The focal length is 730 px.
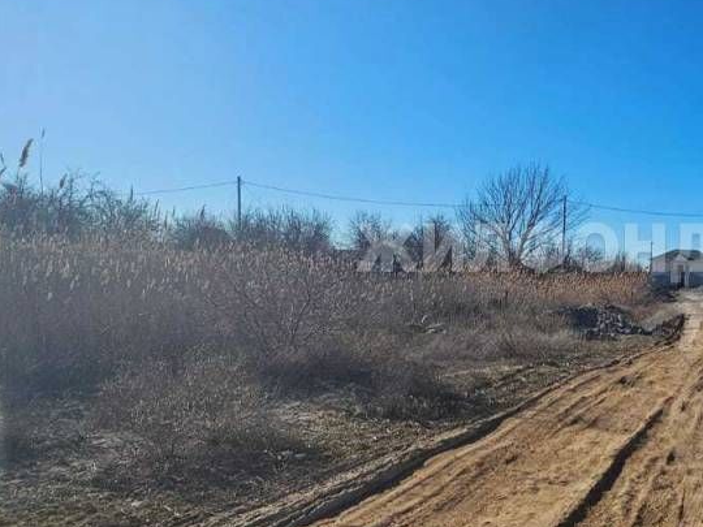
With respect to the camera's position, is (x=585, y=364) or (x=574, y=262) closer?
(x=585, y=364)

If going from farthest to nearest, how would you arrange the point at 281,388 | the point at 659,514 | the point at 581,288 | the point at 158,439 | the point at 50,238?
the point at 581,288, the point at 50,238, the point at 281,388, the point at 158,439, the point at 659,514

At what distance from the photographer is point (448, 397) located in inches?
282

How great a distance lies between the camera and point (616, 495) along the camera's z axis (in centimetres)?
402

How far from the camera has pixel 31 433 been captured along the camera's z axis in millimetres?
5815

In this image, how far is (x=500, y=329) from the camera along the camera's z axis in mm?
12002

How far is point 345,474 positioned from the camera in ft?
15.9

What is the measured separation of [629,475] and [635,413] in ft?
6.67

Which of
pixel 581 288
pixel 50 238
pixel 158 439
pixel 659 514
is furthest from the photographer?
pixel 581 288

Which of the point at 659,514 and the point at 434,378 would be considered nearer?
the point at 659,514

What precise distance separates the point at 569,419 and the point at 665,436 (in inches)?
39.7

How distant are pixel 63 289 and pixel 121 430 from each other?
3.77 meters

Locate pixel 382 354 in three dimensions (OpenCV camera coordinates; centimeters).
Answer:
(39, 101, 823)

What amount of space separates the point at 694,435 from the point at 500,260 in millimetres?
29803

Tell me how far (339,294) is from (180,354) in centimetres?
208

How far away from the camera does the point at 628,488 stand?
13.5 ft

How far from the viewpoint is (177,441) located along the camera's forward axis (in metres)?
5.33

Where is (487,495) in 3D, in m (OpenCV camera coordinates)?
(0.81, 1.37, 4.24)

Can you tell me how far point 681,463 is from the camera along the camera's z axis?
451 cm

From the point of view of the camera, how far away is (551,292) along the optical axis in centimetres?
1975

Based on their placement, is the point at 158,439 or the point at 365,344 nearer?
the point at 158,439

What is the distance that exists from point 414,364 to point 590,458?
351 centimetres

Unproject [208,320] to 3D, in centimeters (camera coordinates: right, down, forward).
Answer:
(-161, 69, 960)
